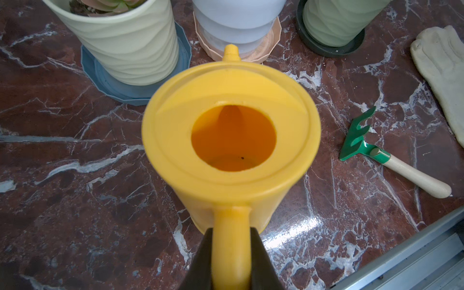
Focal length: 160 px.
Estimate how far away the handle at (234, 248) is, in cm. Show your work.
Real size ≈ 1.5 cm
Opposite edges: (212, 248), (250, 248)
Size in pixels = 250 − 212 = 38 px
Depth = focal length × real size ÷ size in pixels = 160 × 1.5 ÷ 38 = 6.3 cm
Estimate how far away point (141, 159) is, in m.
0.205
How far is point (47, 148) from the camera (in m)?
0.193
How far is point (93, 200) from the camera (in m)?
0.188
